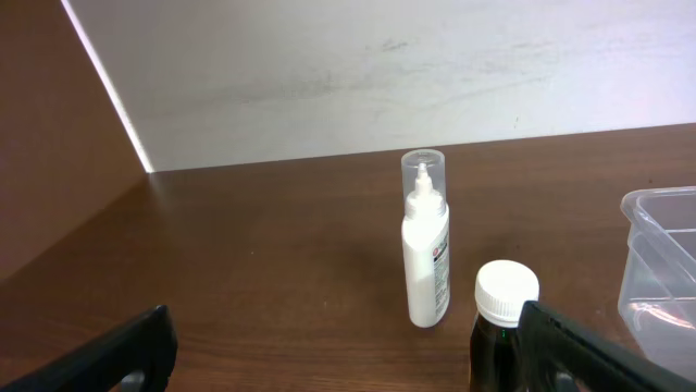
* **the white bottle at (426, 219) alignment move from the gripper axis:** Right by 0.055 m; down by 0.050 m.
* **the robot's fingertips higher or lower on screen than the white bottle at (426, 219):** Lower.
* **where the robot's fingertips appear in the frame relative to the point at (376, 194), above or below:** Below.
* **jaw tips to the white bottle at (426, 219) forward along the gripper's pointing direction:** 0.143 m.
